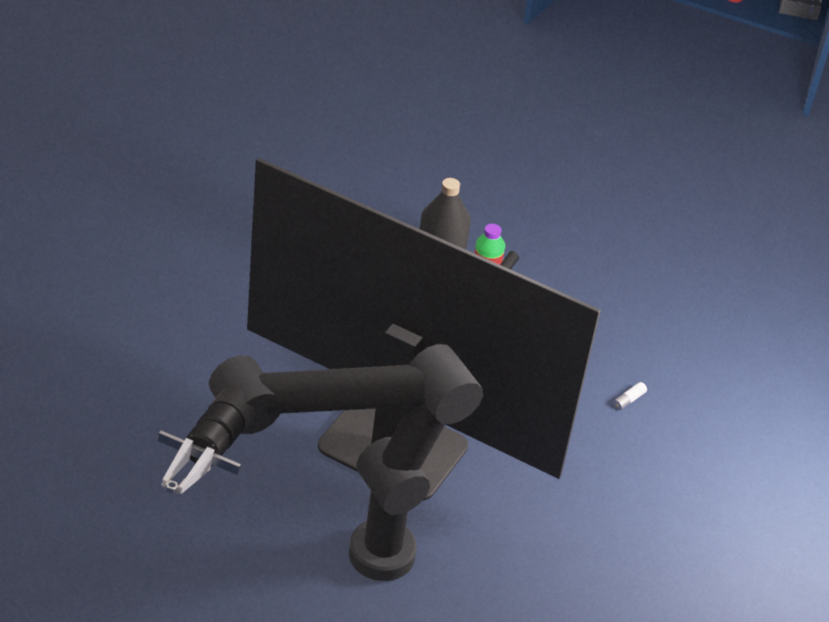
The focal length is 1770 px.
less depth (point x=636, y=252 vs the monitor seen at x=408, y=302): the monitor seen at x=408, y=302
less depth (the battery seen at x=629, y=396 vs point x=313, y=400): point x=313, y=400
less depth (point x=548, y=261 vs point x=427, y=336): point x=427, y=336
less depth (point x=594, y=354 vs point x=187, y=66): point x=594, y=354
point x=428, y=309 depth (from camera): 9 ft
